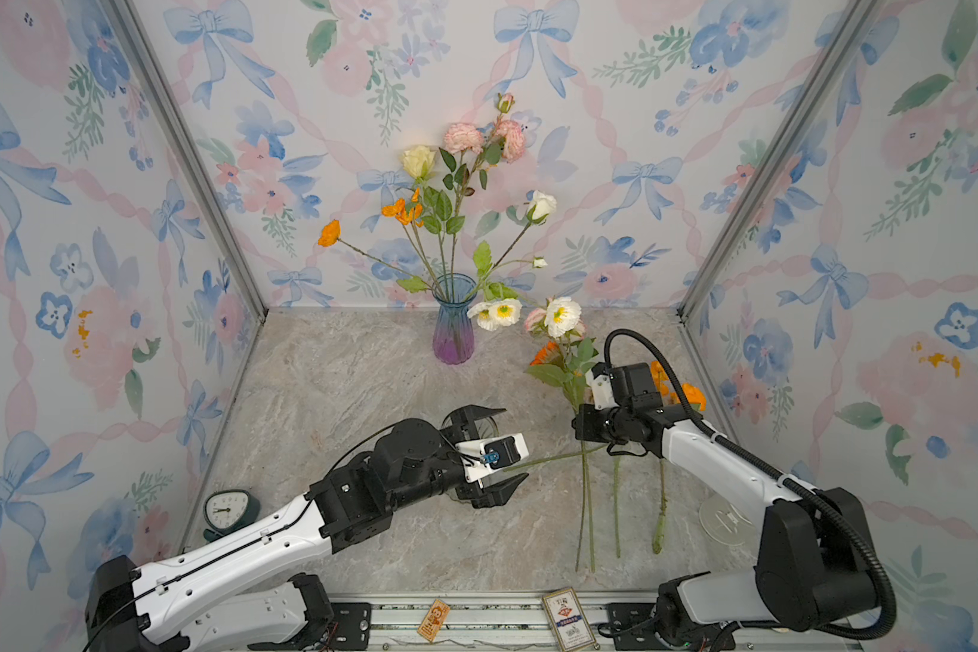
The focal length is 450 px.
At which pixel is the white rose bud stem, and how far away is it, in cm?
(541, 205), 83.6 cm
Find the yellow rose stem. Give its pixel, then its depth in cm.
(419, 162), 89.3 cm
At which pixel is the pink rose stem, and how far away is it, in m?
(466, 154), 0.905 m
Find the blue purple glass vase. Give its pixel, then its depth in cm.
(454, 330), 104.7 cm
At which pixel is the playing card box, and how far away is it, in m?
(570, 629), 0.741 m
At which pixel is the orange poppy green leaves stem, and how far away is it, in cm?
(661, 520), 85.2 cm
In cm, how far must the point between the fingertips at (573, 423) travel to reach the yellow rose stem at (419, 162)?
61.1
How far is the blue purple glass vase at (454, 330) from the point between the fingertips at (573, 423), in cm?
34.0
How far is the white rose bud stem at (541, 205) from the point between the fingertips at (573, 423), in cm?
43.3
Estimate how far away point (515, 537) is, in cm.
85.7
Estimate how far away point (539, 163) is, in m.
0.954
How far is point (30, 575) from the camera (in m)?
0.576
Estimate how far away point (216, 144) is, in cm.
91.3
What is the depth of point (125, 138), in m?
0.763
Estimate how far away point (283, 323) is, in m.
1.219
